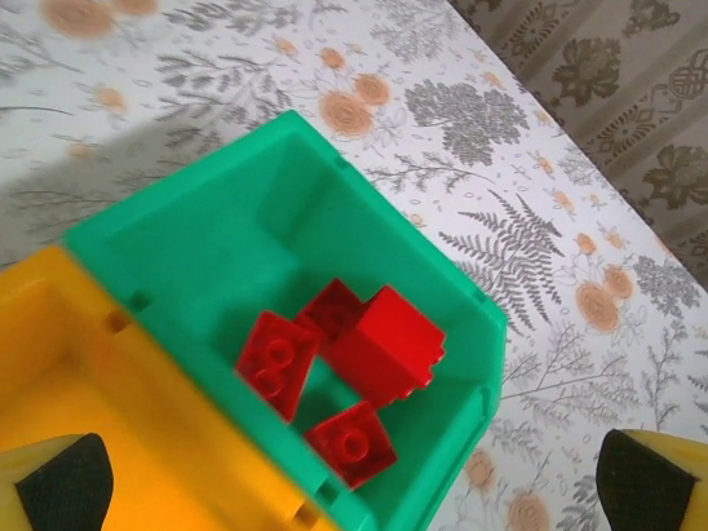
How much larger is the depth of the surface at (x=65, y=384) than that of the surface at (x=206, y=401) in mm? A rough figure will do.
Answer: 50
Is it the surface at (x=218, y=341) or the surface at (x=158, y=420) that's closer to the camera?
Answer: surface at (x=158, y=420)
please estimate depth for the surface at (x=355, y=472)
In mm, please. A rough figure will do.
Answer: 226
